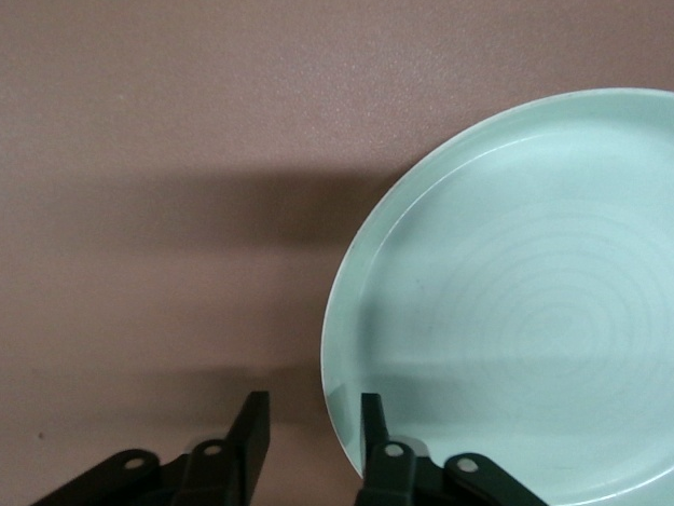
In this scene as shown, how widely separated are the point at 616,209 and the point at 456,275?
6.2 centimetres

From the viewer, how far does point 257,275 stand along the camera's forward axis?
16.3cm

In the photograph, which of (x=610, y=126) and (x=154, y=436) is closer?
(x=610, y=126)

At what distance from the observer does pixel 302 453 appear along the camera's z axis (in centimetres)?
18.2

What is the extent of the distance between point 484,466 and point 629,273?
101mm

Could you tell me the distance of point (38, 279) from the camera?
0.166 metres

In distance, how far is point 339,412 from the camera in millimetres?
167

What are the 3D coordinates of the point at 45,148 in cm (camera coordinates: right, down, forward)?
(-10.7, -3.9, 15.4)

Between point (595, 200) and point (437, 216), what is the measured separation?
5.8cm

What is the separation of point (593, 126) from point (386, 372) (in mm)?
119

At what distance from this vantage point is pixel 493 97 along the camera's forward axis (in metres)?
0.145

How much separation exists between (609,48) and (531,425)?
146mm

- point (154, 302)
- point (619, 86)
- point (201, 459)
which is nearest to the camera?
point (201, 459)

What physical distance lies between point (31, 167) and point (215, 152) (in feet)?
0.229

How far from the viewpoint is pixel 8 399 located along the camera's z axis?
0.180m

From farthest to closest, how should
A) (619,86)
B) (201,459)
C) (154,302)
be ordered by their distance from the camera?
(154,302)
(619,86)
(201,459)

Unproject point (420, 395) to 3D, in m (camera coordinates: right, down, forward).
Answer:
(0.034, 0.059, 0.172)

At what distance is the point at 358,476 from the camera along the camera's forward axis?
0.609 ft

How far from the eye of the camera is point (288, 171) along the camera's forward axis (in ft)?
0.503

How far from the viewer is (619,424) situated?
0.173m

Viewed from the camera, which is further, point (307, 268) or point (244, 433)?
point (307, 268)

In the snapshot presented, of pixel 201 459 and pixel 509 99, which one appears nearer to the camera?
pixel 201 459

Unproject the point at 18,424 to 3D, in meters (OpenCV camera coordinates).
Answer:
(-0.141, 0.076, 0.183)
